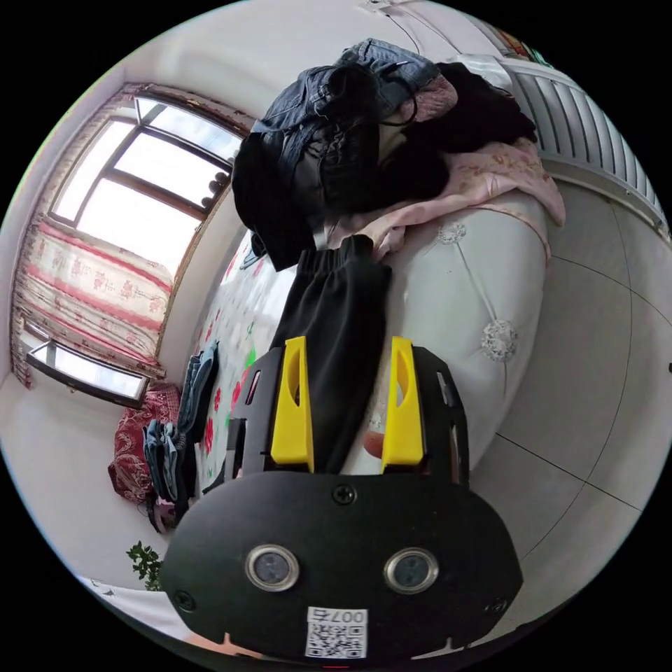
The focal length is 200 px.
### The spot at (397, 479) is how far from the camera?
4.7 cm

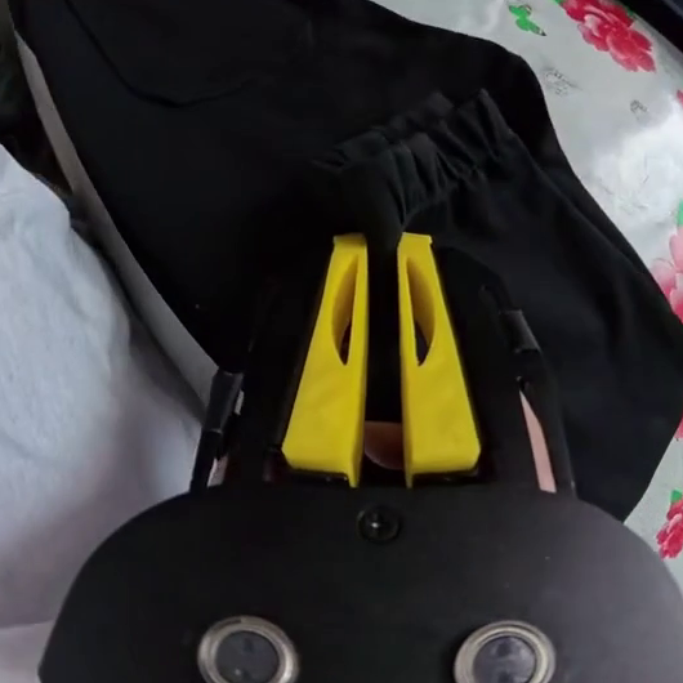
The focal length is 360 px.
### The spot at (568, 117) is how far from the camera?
24.4 cm

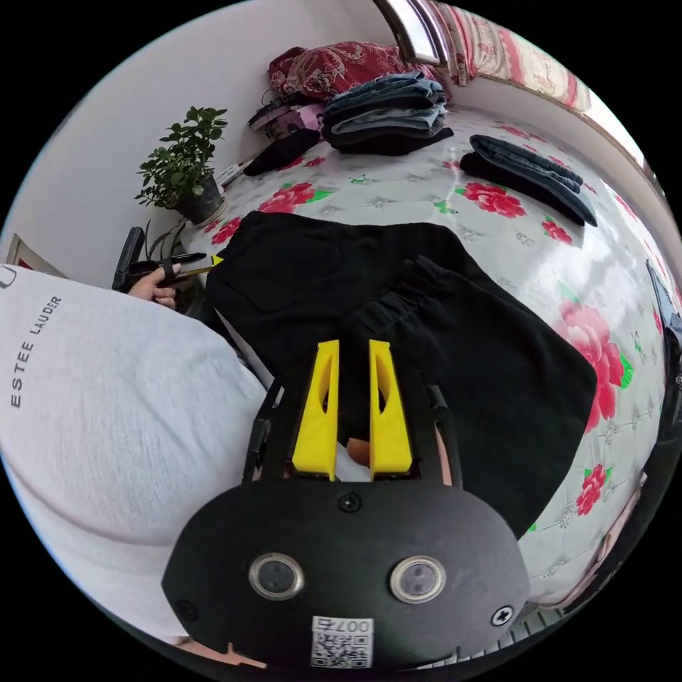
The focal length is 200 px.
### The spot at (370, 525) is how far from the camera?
3.9 cm

